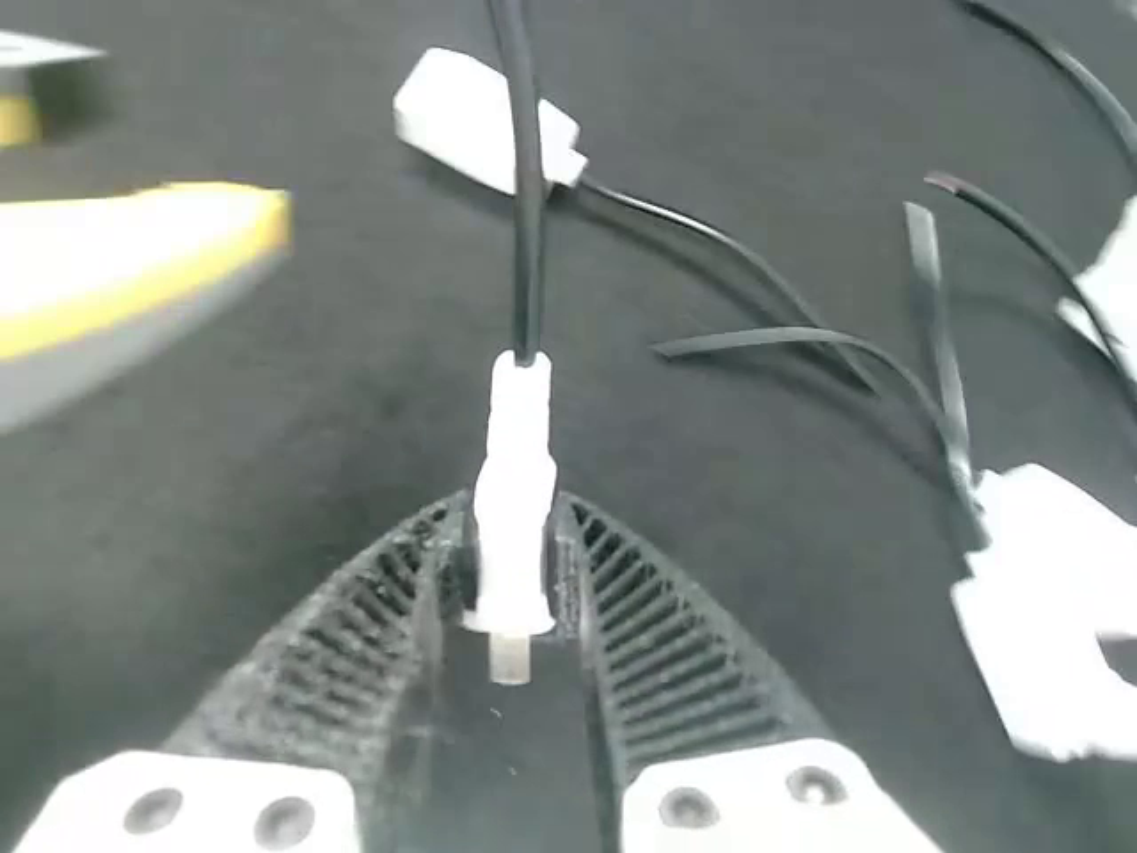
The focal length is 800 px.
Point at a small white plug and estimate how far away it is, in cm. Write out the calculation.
Position in the image: (516, 487)
Opposite edges: (509, 683), (513, 352)
Apparent size = √((513 − 509)² + (683 − 352)²) = 331 px
Physical size ≈ 5.3 cm
Distance from the camera = focal length × physical size ÷ apparent size = 800 × 5.3 ÷ 331 = 12.8 cm
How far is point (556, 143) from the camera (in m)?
0.28
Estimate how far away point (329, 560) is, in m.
0.25
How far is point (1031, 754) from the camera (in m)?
0.25
